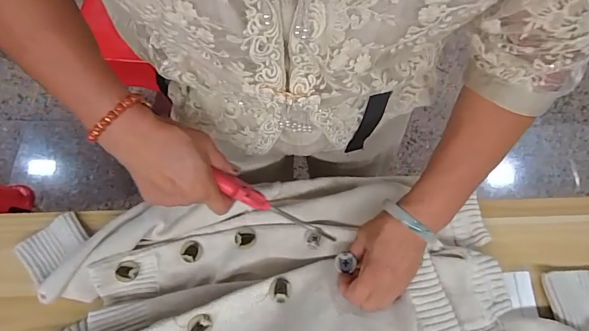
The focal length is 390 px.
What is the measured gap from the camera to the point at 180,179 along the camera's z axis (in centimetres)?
36.9

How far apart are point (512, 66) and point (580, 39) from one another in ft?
0.161

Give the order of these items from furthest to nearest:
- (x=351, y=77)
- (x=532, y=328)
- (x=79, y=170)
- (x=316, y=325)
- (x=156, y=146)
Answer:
(x=79, y=170), (x=532, y=328), (x=316, y=325), (x=156, y=146), (x=351, y=77)

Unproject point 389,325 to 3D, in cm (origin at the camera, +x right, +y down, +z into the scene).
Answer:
(10.6, 18.0, 44.1)

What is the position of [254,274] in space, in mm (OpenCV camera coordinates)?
(-50, 134, 482)

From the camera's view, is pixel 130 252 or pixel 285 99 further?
pixel 130 252

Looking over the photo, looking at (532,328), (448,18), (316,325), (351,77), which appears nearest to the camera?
(448,18)

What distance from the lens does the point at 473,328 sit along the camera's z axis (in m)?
0.444

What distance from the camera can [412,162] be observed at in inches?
51.69

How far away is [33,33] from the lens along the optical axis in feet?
1.046

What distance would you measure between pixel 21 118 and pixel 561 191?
1.853m

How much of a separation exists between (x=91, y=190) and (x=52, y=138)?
0.826 feet

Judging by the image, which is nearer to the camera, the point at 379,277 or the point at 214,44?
the point at 214,44

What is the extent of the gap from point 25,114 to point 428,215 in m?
1.490

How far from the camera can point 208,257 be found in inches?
19.71

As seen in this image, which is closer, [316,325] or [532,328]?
[316,325]

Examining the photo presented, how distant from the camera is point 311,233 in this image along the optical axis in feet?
1.627

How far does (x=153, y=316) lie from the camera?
0.443 m

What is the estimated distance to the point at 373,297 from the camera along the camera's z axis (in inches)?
16.82

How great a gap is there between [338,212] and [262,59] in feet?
0.910

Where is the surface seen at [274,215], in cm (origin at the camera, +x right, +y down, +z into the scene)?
(-2.6, 6.4, 51.1)

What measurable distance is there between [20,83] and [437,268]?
1581mm

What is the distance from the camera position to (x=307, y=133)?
44.7 cm
